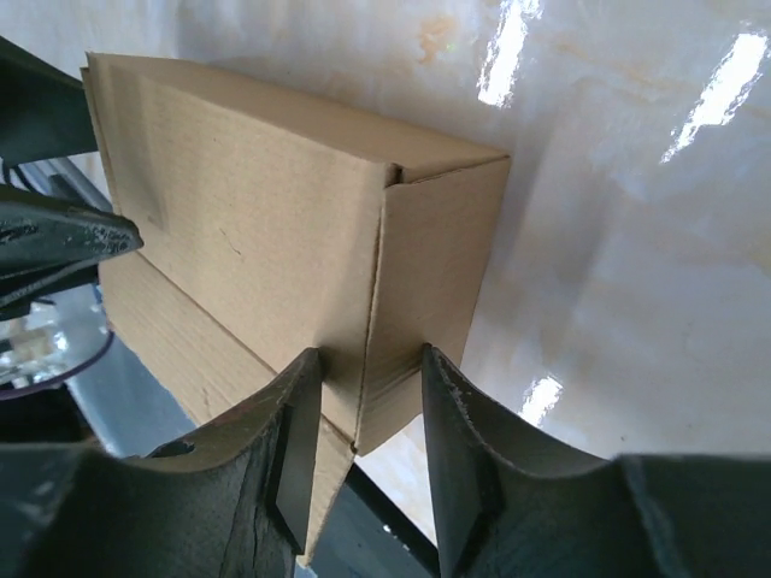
need to line the fingers up with the box located at (304,219), which way, left or right?

My answer: left.

How much more must the gripper move forward for its fingers to be level with the box located at (304,219)?

Roughly 0.7 in ahead of the tips.

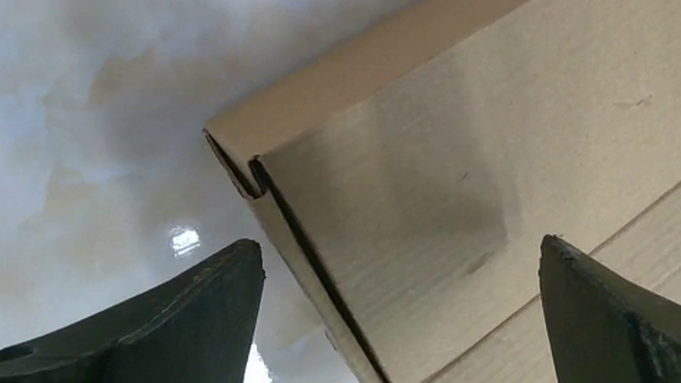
need to line the fingers up with the box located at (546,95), which way, left or right?

My answer: right.

How much more must the gripper move forward for its fingers to be level with the box?

Roughly 1.2 in ahead of the tips.

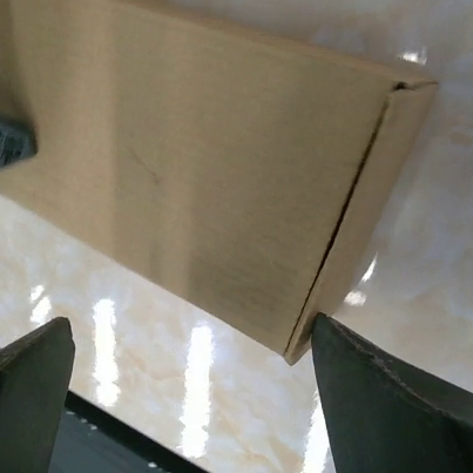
How much more must the gripper move forward for its fingers to be level with the cardboard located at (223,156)?

Roughly 1.3 in ahead of the tips.

